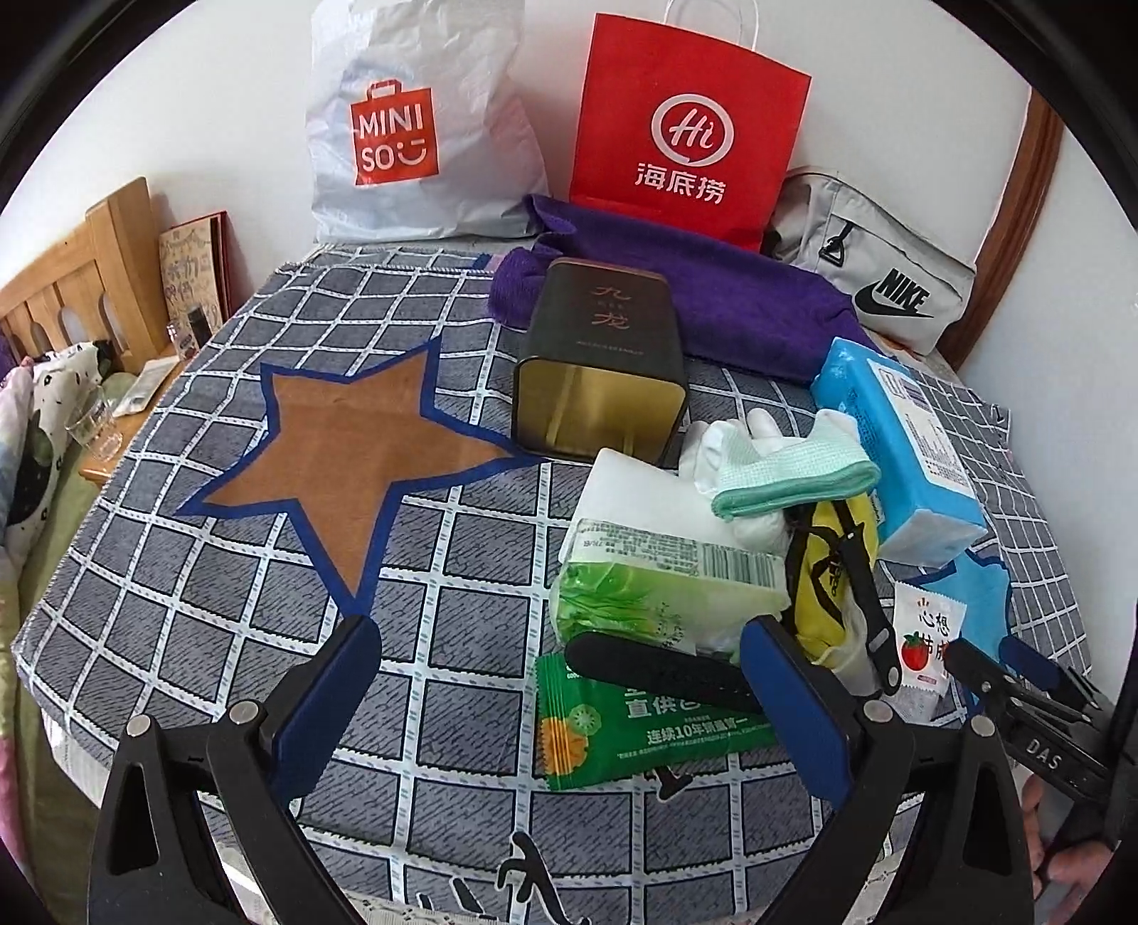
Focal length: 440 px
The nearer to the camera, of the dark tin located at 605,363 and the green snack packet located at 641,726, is the green snack packet.
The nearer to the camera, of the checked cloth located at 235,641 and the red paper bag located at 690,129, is the checked cloth.
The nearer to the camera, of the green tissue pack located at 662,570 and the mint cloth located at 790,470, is the green tissue pack.
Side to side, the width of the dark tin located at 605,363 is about 2.9 in.
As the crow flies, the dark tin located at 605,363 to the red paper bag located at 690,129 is 13.8 in.
